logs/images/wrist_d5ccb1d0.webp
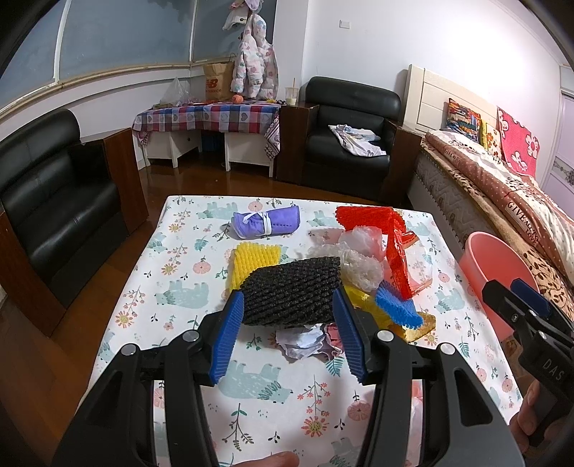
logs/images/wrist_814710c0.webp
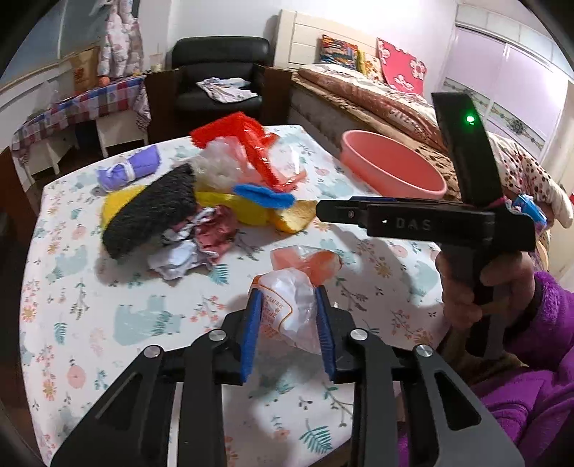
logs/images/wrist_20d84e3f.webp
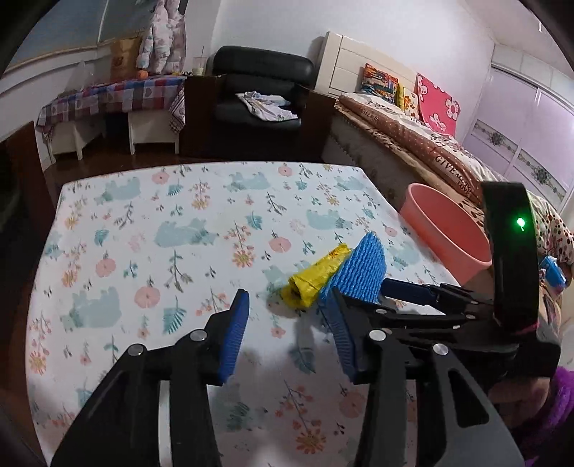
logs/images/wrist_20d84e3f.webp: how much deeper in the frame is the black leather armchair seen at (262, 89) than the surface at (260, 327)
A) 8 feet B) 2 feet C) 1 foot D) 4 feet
D) 4 feet
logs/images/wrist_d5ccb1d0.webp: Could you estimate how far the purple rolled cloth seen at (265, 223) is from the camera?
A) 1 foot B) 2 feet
A) 1 foot
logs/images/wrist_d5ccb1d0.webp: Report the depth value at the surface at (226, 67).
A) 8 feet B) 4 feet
B) 4 feet
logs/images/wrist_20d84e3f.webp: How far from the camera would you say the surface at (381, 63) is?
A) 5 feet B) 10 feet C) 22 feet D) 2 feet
A) 5 feet
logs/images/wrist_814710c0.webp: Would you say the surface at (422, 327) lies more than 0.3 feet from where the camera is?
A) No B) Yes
B) Yes
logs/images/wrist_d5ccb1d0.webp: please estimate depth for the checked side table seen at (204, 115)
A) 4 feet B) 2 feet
A) 4 feet
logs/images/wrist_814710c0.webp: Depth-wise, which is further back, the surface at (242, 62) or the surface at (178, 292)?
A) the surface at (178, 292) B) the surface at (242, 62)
B) the surface at (242, 62)
